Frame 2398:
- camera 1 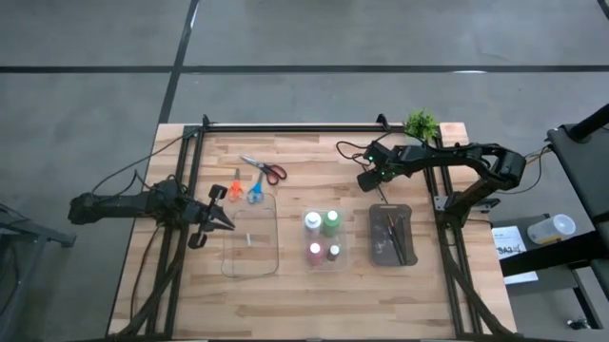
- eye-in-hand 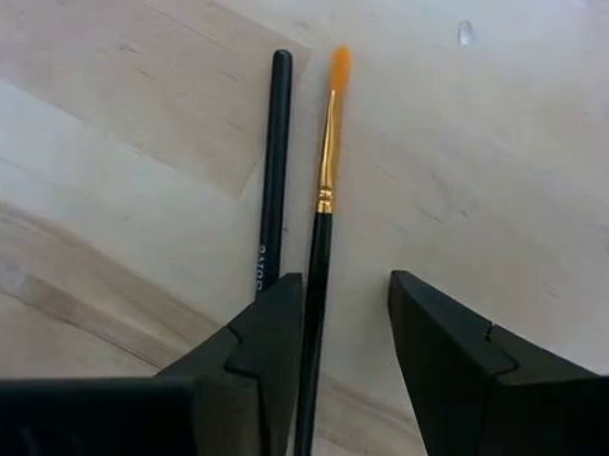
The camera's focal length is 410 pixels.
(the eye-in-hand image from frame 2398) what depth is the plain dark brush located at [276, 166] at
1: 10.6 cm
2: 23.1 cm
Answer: 1
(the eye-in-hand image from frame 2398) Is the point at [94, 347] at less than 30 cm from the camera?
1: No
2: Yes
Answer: 2
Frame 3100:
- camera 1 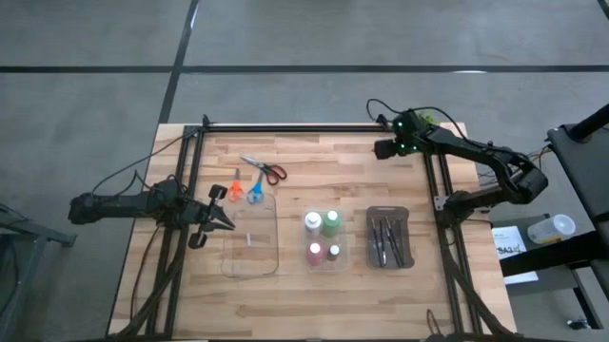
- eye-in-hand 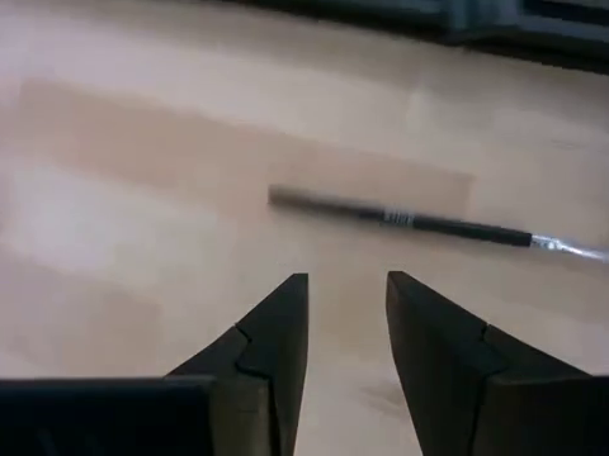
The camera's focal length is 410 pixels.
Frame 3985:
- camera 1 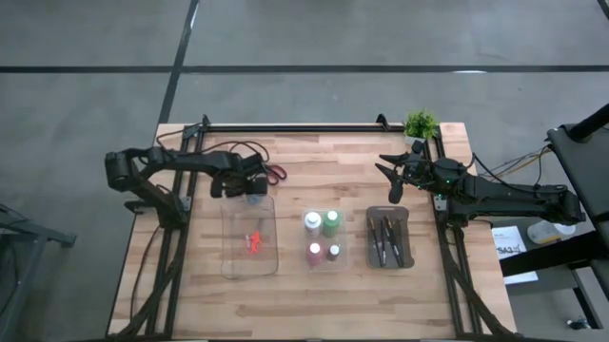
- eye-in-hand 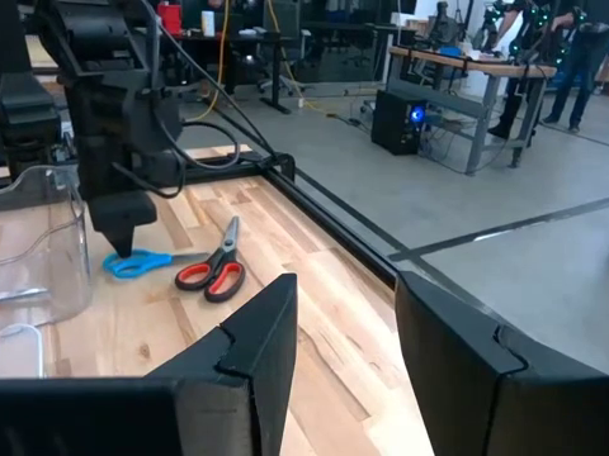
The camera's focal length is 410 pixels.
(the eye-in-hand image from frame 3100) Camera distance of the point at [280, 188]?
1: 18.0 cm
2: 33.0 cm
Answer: 1
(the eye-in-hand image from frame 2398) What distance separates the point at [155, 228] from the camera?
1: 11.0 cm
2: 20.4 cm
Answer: 1
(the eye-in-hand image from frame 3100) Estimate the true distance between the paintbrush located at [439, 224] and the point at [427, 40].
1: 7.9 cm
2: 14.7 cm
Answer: 1
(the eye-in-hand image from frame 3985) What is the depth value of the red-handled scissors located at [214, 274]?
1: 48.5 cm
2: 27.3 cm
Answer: 1
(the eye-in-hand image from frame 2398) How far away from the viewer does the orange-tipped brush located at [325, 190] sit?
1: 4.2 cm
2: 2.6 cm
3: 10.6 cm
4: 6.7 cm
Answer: 3
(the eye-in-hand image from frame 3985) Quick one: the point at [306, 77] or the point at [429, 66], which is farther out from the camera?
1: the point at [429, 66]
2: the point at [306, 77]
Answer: 2
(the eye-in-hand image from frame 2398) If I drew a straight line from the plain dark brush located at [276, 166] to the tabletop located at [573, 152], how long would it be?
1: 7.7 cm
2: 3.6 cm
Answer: 1
